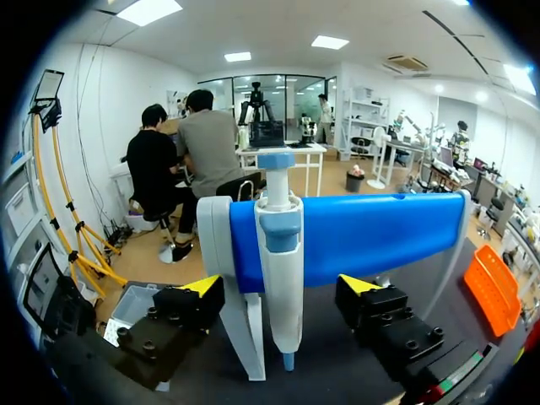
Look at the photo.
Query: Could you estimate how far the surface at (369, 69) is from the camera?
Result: 3.05 m
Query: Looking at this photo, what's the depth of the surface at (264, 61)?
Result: 3.55 m
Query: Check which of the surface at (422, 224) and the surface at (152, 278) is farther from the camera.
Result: The surface at (152, 278)
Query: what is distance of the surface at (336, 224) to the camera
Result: 0.12 m
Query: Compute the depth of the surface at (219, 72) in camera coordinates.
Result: 3.87 m
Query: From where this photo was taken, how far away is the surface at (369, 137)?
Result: 3.83 m
